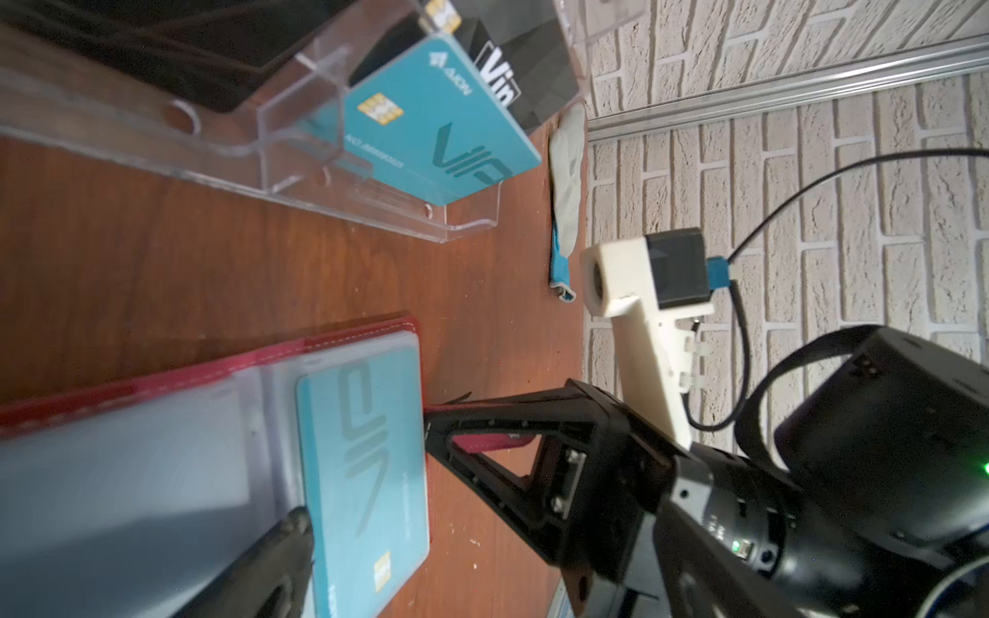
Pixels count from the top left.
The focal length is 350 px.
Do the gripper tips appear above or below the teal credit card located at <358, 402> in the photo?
below
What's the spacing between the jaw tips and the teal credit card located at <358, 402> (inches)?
about 2.2 inches
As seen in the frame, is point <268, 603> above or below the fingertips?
below
